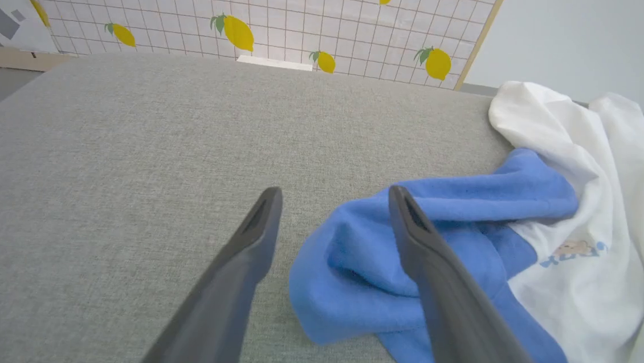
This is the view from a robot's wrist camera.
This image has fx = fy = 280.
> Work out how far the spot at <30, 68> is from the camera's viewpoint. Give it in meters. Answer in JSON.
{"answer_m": 0.904}
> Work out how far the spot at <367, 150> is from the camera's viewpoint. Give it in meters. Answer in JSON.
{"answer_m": 0.254}
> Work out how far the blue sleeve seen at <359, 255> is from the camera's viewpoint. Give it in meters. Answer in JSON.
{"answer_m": 0.147}
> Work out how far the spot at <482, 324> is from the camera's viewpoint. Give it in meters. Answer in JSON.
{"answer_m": 0.062}
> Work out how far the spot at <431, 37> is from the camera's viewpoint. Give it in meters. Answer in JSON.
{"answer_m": 0.793}
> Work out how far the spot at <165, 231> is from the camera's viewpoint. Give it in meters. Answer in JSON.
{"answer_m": 0.178}
